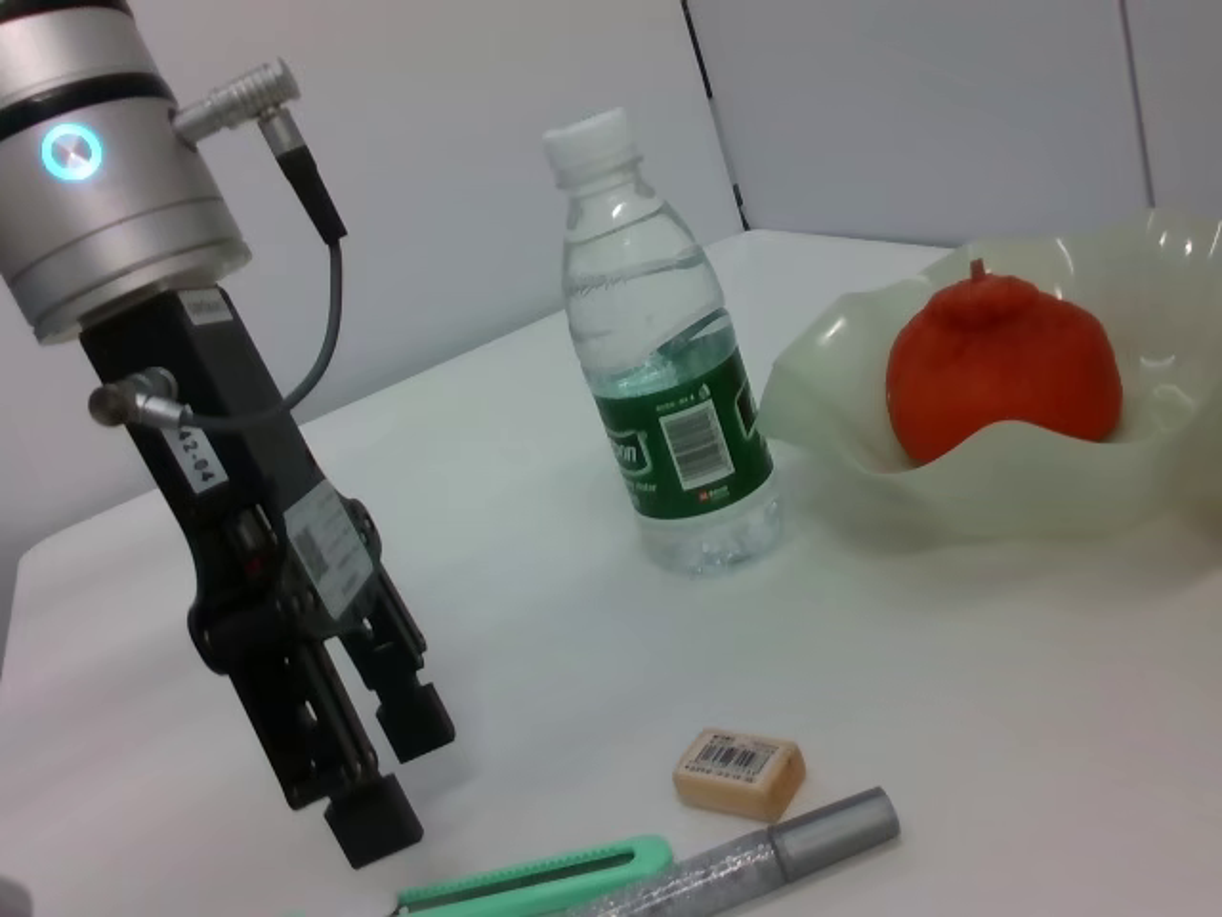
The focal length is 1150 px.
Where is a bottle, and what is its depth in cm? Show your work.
Pixel: (673, 409)
Edges: (581, 121), (729, 564)
Size in the image = √((729 − 581)² + (564 − 121)²) = 467 px
Real size ≈ 17.5 cm
Distance from the camera = focal length × real size / size in the image = 1150 × 17.5 / 467 = 43.1 cm
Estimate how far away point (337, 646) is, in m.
0.501
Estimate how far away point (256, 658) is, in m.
0.304
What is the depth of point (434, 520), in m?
0.599
